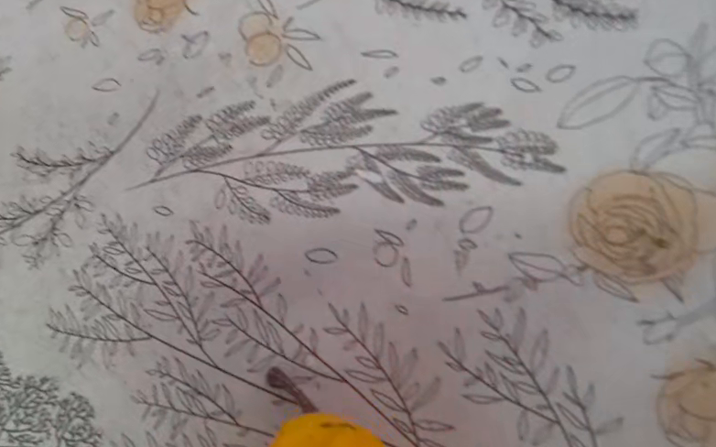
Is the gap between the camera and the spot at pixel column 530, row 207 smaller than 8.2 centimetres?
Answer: No.
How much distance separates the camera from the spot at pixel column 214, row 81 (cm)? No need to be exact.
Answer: 18 centimetres.
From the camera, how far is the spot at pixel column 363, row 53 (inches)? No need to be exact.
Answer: 7 inches.
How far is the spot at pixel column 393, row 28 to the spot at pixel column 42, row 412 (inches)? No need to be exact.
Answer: 6 inches.
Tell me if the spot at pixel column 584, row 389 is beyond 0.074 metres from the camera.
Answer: Yes.
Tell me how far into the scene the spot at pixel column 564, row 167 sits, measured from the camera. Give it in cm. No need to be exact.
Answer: 18 centimetres.
